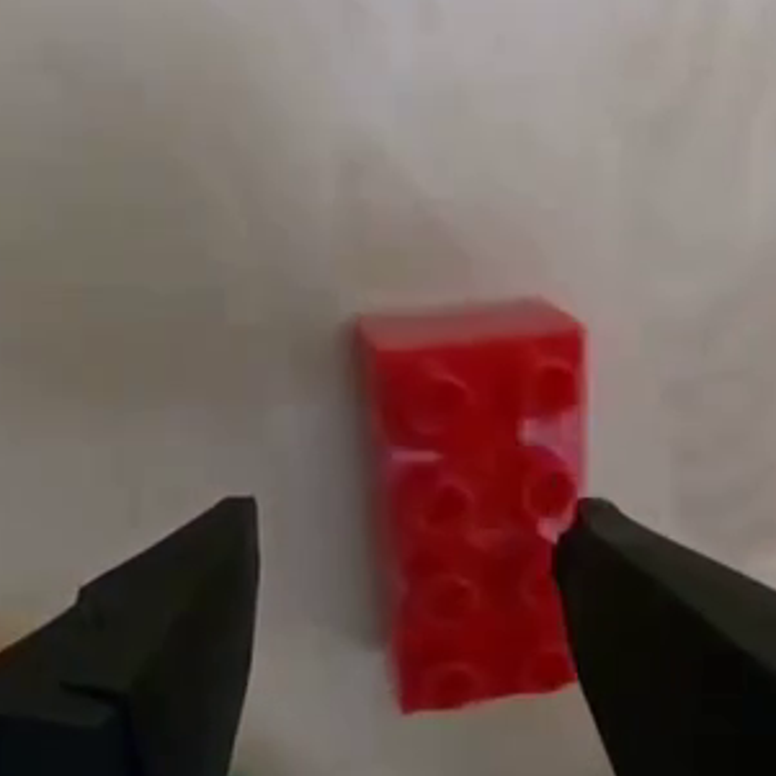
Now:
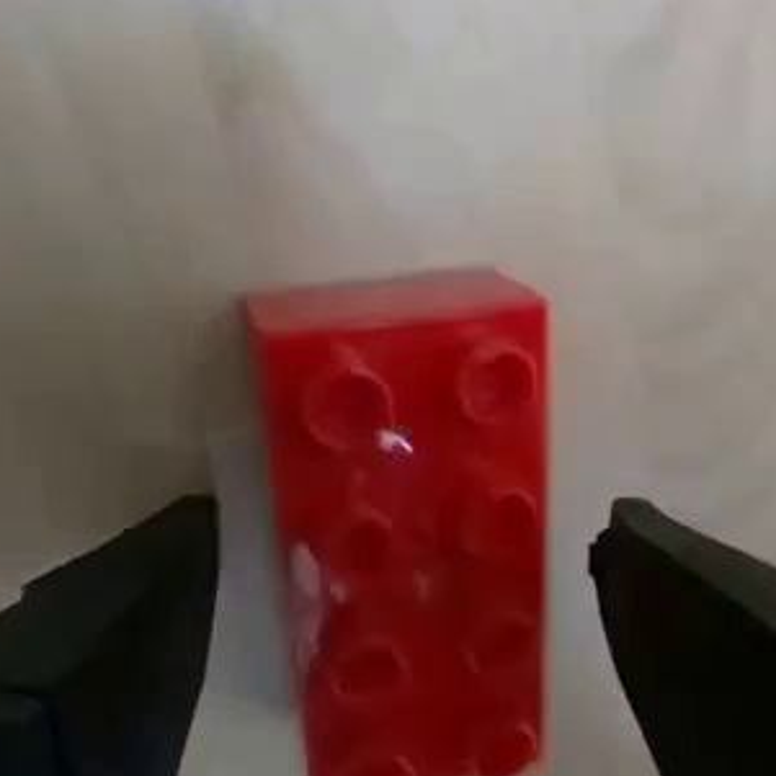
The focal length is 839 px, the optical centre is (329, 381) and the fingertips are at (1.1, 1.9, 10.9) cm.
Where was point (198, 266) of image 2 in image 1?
[325, 291]
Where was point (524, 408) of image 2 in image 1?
[568, 408]
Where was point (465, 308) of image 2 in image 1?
[523, 333]
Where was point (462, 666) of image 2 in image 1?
[519, 600]
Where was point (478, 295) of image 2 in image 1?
[533, 322]
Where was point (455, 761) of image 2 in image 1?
[512, 676]
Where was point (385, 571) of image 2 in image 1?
[462, 526]
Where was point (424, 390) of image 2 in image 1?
[493, 393]
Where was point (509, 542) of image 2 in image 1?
[555, 508]
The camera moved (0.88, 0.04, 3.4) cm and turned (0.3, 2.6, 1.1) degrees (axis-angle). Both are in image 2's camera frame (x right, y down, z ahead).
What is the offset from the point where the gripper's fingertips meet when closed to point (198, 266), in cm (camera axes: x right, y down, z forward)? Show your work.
In image 1: (325, 291)
Lens distortion: small
With the camera's turn undone = (325, 291) rotated by (-0.3, -2.6, -1.1) degrees = (285, 296)
Shift in x = 285 − 198 = 87 px
Pixels from centre = 285 − 329 = -44 px
Depth = (focal length × move right − pixels from centre × move ahead) ÷ shift = (839 × 0.88 − (-44) × 3.4) ÷ 87 = (738.32 − (-149.6)) ÷ 87 = 887.92 ÷ 87 = 10.2 cm
Right of the camera = (x − centre x) × depth ÷ focal length = (198 − 329) × 10.2 ÷ 839 = -1.6 cm
Down from the camera = (y − centre y) × depth ÷ focal length = (266 − 381) × 10.2 ÷ 839 = -1.4 cm
Offset = (right, down, depth) − fingertips = (-1.6, -1.4, 10.2) − (1.1, 1.9, 10.9) = (-2.7, -3.3, -0.7) cm
If I closed now, would that point be between the fingertips? no
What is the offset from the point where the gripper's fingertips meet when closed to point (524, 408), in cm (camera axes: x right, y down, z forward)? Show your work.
In image 1: (568, 408)
Lens distortion: small
With the camera's turn undone = (568, 408) rotated by (-0.3, -2.6, -1.1) degrees = (528, 408)
Shift in x = 528 − 524 = 4 px, too small to triangulate
Depth by eye ≈ 9.2 cm
Right of the camera = (x − centre x) × depth ÷ focal length = (524 − 329) × 9.2 ÷ 839 = 2.1 cm
Down from the camera = (y − centre y) × depth ÷ focal length = (408 − 381) × 9.2 ÷ 839 = 0.3 cm
Offset = (right, down, depth) − fingertips = (2.1, 0.3, 9.2) − (1.1, 1.9, 10.9) = (1.0, -1.6, -1.7) cm
If I closed now, would that point be between the fingertips? no
